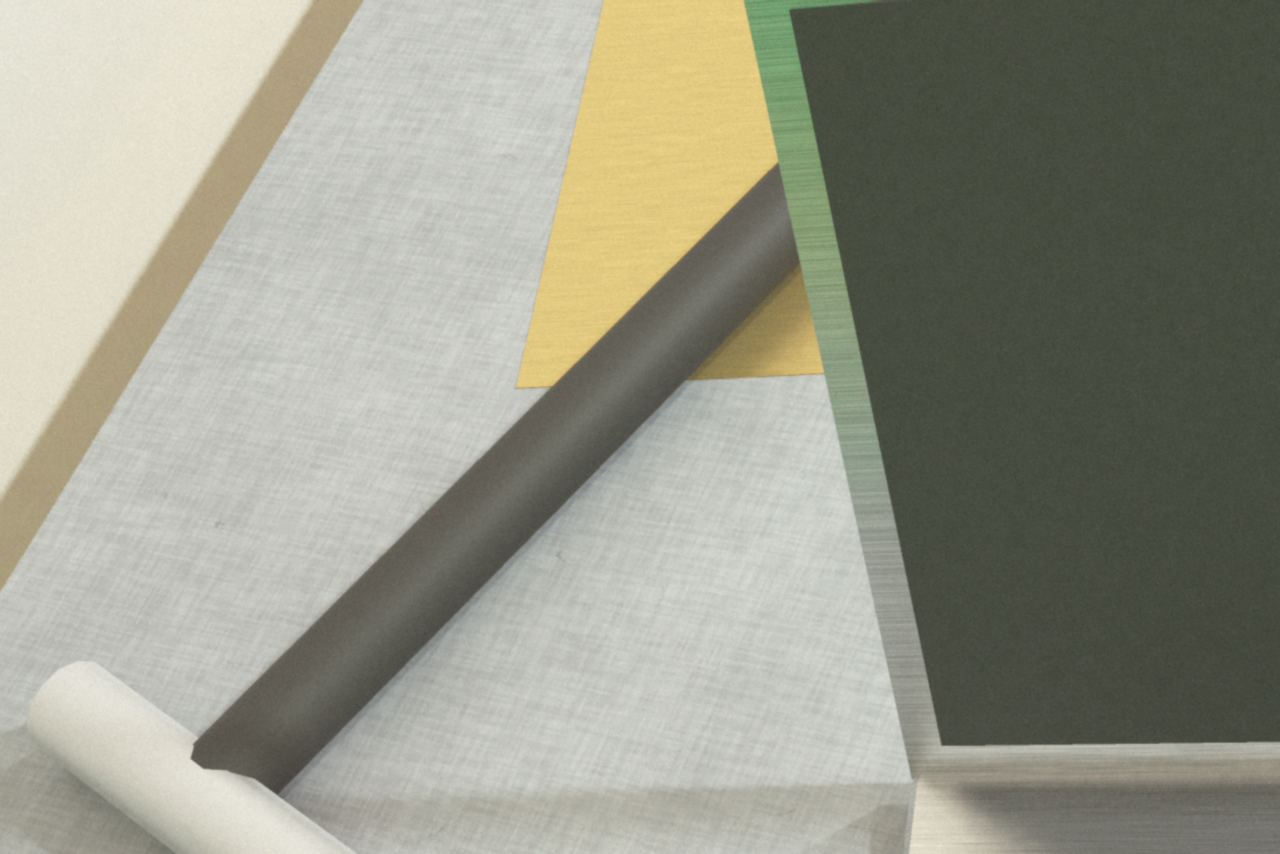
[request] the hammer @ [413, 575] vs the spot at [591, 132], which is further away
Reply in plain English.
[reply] Probably the spot at [591, 132].
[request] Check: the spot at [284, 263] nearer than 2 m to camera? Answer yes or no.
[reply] yes
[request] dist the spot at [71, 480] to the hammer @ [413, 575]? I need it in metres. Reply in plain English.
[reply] Best guess: 0.138 m.
